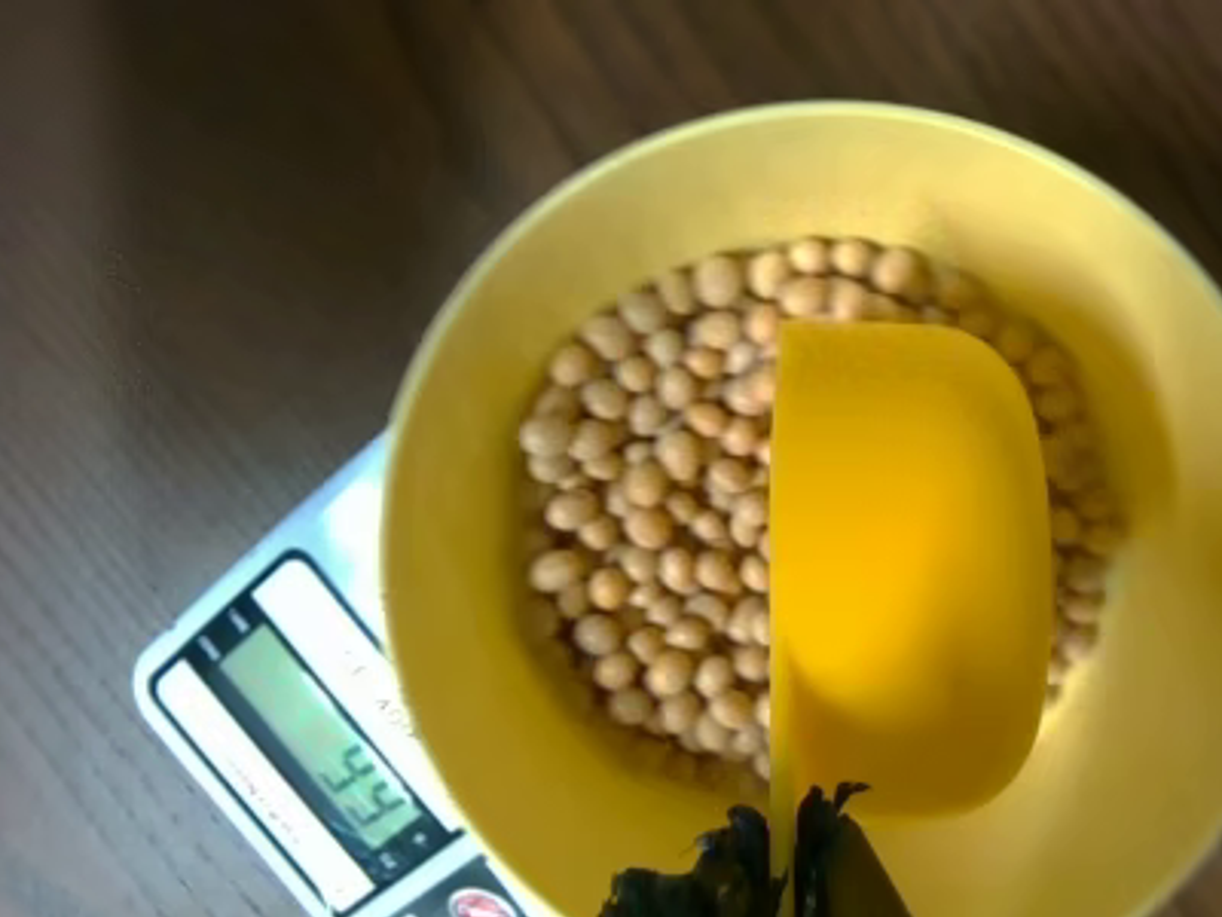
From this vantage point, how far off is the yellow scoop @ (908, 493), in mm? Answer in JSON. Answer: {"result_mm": 120}
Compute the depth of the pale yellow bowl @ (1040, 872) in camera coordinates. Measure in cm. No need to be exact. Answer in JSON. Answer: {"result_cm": 14}
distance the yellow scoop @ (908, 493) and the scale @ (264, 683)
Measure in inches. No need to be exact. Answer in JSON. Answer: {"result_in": 6}
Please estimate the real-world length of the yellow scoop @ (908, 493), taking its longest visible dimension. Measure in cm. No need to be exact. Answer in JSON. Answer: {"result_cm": 6}
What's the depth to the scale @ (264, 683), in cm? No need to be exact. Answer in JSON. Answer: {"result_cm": 21}
